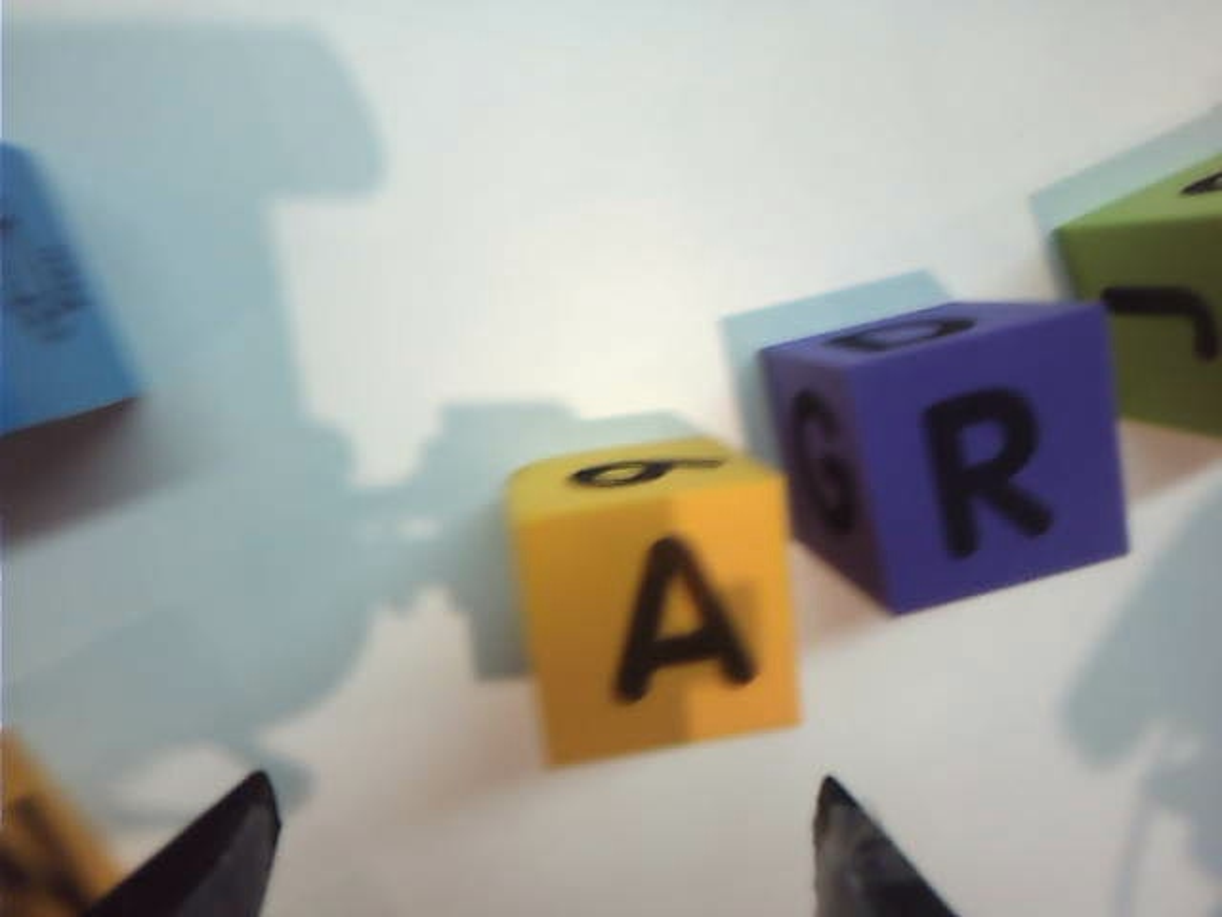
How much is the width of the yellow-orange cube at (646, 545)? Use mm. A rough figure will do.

The span of the yellow-orange cube at (646, 545) from edge to edge is 48 millimetres.

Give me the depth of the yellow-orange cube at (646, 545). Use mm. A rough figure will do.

The estimated depth of the yellow-orange cube at (646, 545) from the camera is 152 millimetres.

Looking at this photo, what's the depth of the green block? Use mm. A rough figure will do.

From where the picture was taken, the green block is about 182 millimetres away.

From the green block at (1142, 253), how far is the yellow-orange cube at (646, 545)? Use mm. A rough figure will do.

The green block at (1142, 253) and the yellow-orange cube at (646, 545) are 123 millimetres apart.

